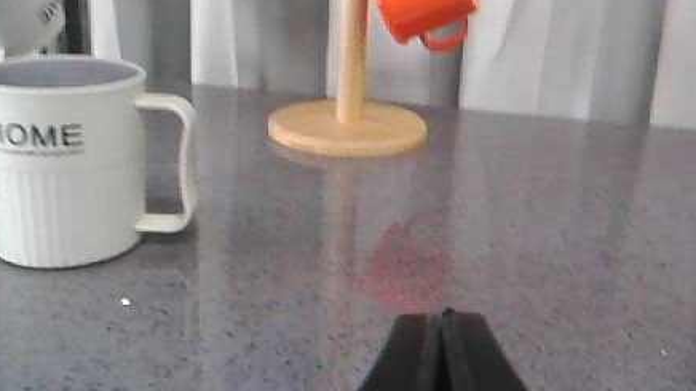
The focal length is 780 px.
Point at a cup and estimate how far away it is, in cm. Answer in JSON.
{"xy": [56, 118], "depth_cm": 38.1}
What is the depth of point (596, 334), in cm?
38.0
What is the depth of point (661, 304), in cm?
41.4
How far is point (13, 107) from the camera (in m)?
0.376
